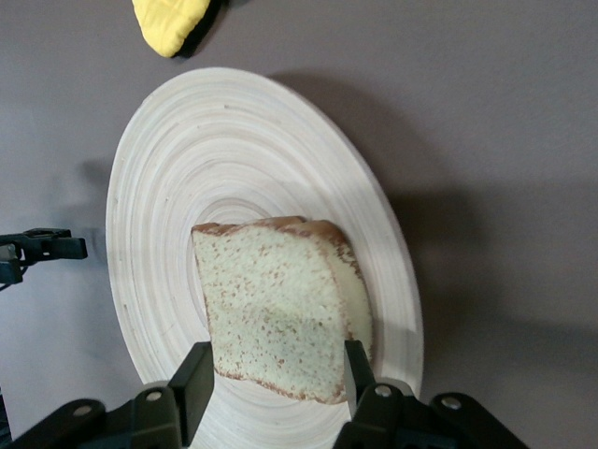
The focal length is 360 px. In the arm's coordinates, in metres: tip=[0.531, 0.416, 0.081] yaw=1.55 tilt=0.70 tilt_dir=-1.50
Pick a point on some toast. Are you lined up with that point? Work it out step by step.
Toast: pixel (281, 310)
Where the gripper would land if it went straight down: (322, 330)
Gap right in the picture ≈ -0.028 m
Gap up in the picture ≈ 0.004 m
Picture right, in the arm's axes = (cos(yaw), sin(yaw)) = (cos(1.55), sin(1.55)) = (0.021, 1.000)
Picture up, in the arm's axes = (-sin(yaw), cos(yaw)) = (-1.000, 0.021)
Move = gap right × picture right + gap up × picture up = -0.028 × (0.021, 1.000) + 0.004 × (-1.000, 0.021) = (-0.005, -0.028) m
New position = tip + move = (0.531, 0.416) + (-0.005, -0.028) = (0.526, 0.388) m
Length of the move = √((-0.005)² + (-0.028)²) = 0.028 m
Lined up (within 0.02 m)? 0.028 ≥ 0.02, so no
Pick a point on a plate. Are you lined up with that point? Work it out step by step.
Plate: pixel (188, 159)
Where the gripper would land if it went straight down: (322, 330)
Gap right in the picture ≈ -0.133 m
Gap up in the picture ≈ 0.090 m
Picture right, in the arm's axes = (cos(yaw), sin(yaw)) = (cos(1.55), sin(1.55)) = (0.021, 1.000)
Picture up, in the arm's axes = (-sin(yaw), cos(yaw)) = (-1.000, 0.021)
Move = gap right × picture right + gap up × picture up = -0.133 × (0.021, 1.000) + 0.090 × (-1.000, 0.021) = (-0.093, -0.131) m
New position = tip + move = (0.531, 0.416) + (-0.093, -0.131) = (0.438, 0.285) m
Length of the move = √((-0.093)² + (-0.131)²) = 0.161 m
Lined up (within 0.02 m)? 0.161 ≥ 0.02, so no
